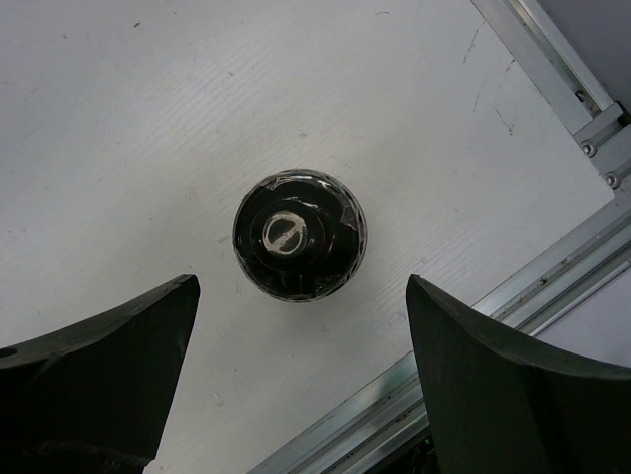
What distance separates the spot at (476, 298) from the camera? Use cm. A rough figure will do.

27 cm

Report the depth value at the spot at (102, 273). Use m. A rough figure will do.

0.28 m

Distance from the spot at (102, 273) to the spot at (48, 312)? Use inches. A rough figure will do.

2 in

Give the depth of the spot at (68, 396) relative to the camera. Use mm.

74 mm

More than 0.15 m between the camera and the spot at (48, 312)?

yep

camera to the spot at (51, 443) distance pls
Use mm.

70 mm

